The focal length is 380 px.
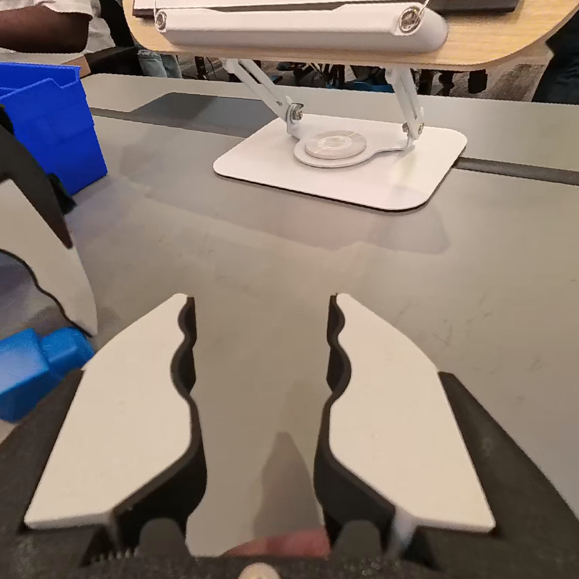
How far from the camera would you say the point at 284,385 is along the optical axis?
8.22 inches

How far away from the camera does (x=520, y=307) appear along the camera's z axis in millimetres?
240

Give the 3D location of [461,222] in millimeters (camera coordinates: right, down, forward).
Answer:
(131, -49, 312)

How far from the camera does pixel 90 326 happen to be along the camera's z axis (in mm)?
217

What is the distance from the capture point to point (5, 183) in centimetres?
17.9

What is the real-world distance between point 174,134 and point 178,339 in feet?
1.566

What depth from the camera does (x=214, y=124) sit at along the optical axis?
521 millimetres

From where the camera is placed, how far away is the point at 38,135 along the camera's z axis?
353 millimetres

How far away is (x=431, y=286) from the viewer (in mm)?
260

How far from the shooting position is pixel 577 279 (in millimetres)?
255

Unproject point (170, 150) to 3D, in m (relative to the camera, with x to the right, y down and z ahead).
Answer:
(-0.147, -0.164, 0.471)

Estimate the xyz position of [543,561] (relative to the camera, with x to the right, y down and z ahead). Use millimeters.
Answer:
(37, 40, 55)

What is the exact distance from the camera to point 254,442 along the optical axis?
0.184m
